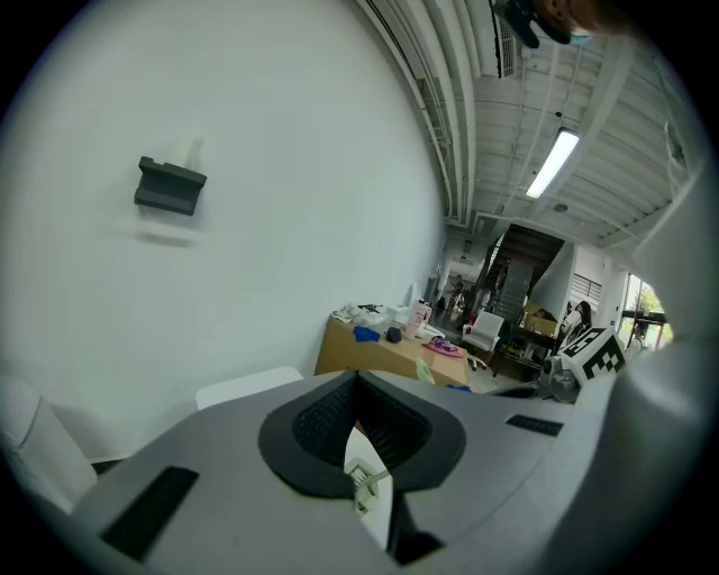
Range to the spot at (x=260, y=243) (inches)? 20.5 inches
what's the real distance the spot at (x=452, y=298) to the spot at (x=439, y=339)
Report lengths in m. 3.436 metres
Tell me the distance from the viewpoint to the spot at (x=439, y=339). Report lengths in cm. 97.7 centimetres
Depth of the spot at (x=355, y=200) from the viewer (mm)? 839 millimetres
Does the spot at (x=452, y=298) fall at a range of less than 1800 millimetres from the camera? no
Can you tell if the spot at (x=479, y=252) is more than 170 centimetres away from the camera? yes
